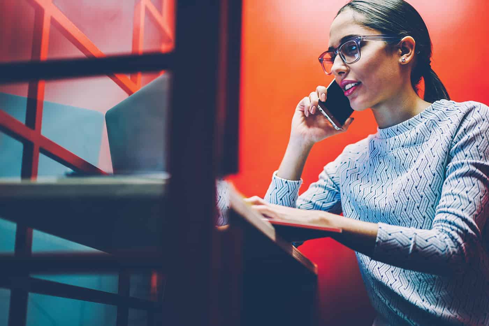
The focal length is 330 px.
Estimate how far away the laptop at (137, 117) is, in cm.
117.8
